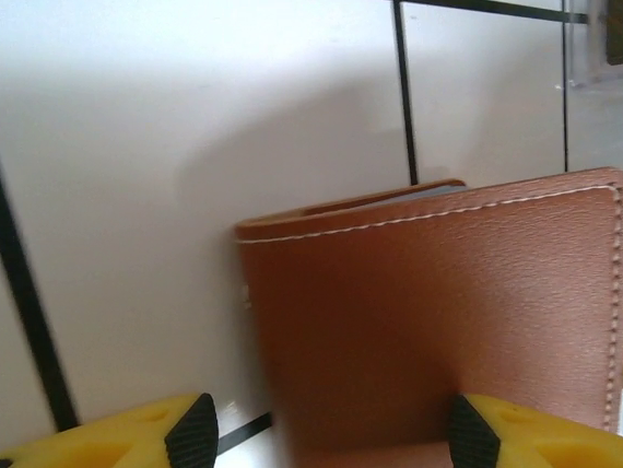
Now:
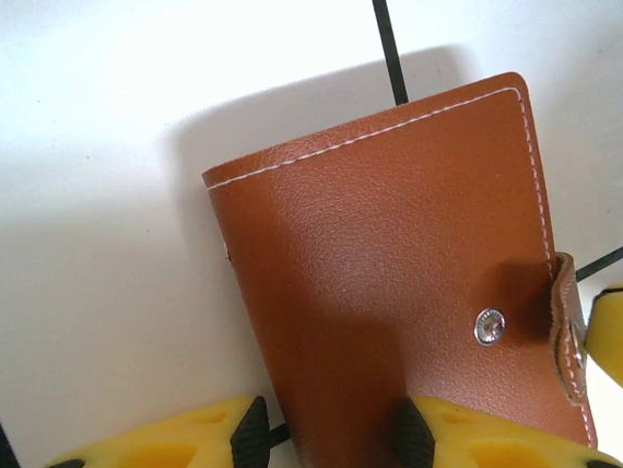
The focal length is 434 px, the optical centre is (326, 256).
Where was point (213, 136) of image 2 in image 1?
[269, 138]
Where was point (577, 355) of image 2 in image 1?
moved
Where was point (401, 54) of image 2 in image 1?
[412, 87]
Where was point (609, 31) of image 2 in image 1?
[550, 90]
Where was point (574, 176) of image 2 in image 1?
hidden
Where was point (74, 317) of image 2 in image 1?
[142, 290]
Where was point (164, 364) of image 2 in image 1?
[211, 338]
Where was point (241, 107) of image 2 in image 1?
[292, 116]
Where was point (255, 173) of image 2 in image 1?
moved
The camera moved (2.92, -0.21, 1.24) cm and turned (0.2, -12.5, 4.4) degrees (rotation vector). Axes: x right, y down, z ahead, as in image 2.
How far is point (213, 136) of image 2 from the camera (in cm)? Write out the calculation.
In image 1: (269, 138)
Lens distortion: small
Without the rotation = (269, 138) rotated by (-0.2, 12.5, -4.4) degrees = (355, 141)
Parallax in x = 355 - 213 = 142 px
Pixels from centre = 355 - 326 = 29 px
Depth = (focal length * move right - pixels from centre * move ahead) / parallax = (434 * 2.92 - 29 * 1.24) / 142 = (1267.28 - 35.96) / 142 = 1231.32 / 142 = 8.7 cm
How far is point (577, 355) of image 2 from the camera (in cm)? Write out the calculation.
In image 1: it moved, so can't triangulate
Depth by eye ≈ 10.0 cm
